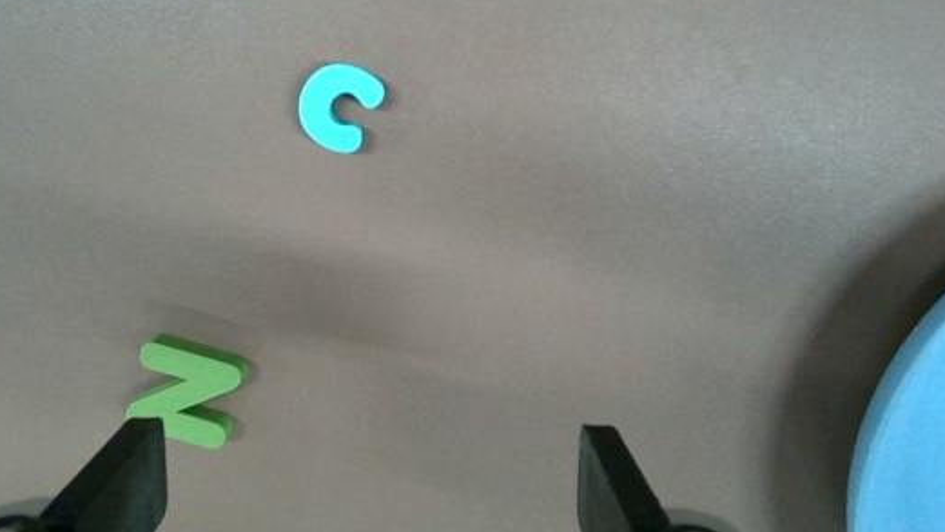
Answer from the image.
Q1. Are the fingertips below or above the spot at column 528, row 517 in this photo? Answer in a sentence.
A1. In the photo, the fingertips are above the spot at column 528, row 517.

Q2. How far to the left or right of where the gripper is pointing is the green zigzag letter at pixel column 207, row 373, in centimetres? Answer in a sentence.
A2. The side-to-side move that centers the gripper on the green zigzag letter at pixel column 207, row 373 is 5.4 centimetres left.

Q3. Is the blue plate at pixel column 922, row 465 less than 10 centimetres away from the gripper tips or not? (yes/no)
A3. No

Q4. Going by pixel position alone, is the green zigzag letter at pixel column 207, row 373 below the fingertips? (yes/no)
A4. No.

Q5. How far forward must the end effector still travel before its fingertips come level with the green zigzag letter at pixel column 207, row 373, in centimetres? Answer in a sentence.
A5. In the gripper's forward direction, the gap from the tips to the green zigzag letter at pixel column 207, row 373 measures 5.1 centimetres.

